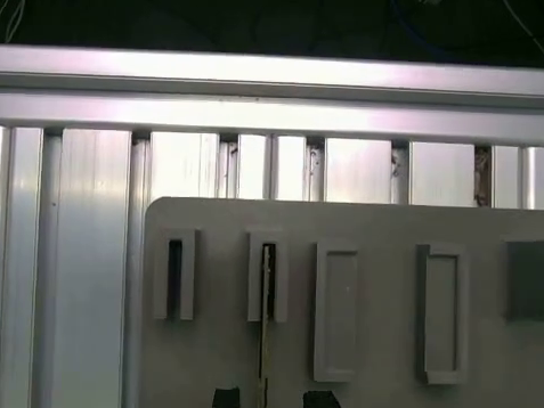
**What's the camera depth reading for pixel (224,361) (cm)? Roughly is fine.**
The camera is separated from pixel (224,361) by 19 centimeters.

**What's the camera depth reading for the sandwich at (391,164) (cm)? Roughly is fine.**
I'd need a view that shows the sandwich, and this one doesn't.

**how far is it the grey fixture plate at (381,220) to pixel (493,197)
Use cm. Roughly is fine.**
A straight line from the grey fixture plate at (381,220) to pixel (493,197) would be 6 centimeters long.

